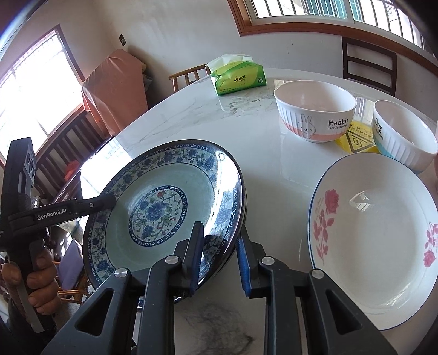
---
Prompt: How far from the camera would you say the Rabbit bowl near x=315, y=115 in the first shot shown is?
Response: 14.3 cm.

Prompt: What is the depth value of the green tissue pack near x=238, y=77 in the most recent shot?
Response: 34.2 cm.

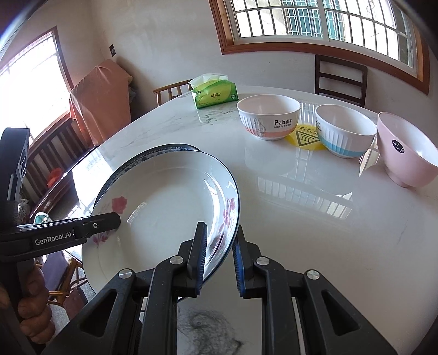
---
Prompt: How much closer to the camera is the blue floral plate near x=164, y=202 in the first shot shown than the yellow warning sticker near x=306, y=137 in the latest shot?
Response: 10.1 cm.

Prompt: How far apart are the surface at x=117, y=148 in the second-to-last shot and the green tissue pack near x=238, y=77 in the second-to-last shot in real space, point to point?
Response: 36.4 cm.

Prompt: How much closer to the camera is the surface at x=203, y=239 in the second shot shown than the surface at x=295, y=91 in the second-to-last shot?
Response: 10.6 cm.

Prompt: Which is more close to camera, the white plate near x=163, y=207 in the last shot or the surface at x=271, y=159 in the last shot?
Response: The white plate near x=163, y=207 in the last shot.

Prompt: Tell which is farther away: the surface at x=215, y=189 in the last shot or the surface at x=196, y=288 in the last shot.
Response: The surface at x=215, y=189 in the last shot.

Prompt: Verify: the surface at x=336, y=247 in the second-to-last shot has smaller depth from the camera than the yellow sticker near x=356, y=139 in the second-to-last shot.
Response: Yes.

